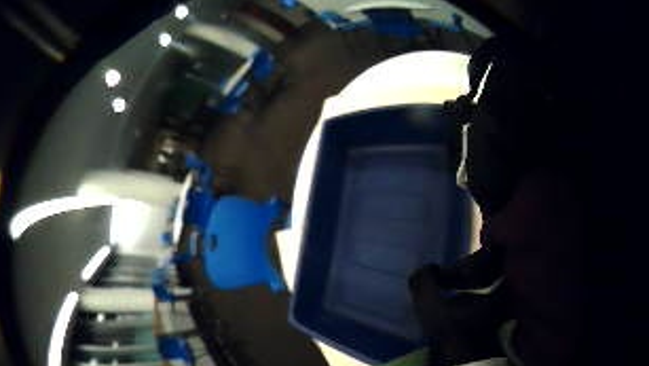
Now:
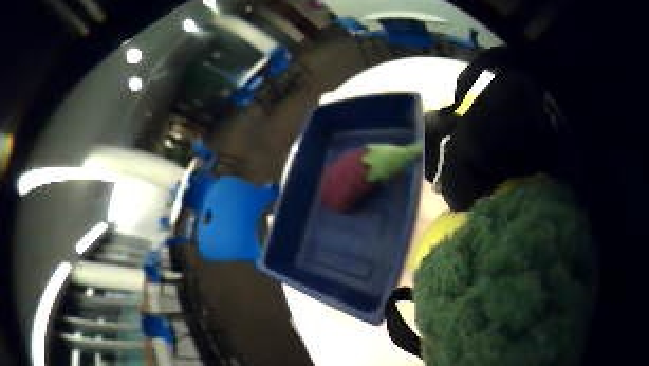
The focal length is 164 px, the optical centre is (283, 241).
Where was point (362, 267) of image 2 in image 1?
[394, 307]
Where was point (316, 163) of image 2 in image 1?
[333, 190]
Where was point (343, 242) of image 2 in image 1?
[372, 280]
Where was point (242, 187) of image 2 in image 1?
[245, 207]
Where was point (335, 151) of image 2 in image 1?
[353, 171]
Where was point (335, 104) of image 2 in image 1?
[348, 118]
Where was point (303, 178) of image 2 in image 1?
[322, 210]
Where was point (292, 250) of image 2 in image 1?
[317, 289]
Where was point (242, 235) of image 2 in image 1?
[253, 260]
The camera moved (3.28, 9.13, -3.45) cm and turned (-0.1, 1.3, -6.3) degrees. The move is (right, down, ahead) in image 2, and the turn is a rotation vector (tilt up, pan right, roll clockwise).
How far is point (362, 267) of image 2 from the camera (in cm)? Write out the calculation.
In image 1: (394, 307)
Lens distortion: too large to triangulate
Estimated depth: about 28.8 cm
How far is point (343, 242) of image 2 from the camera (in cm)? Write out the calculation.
In image 1: (372, 280)
Lens distortion: too large to triangulate
Estimated depth: about 32.6 cm
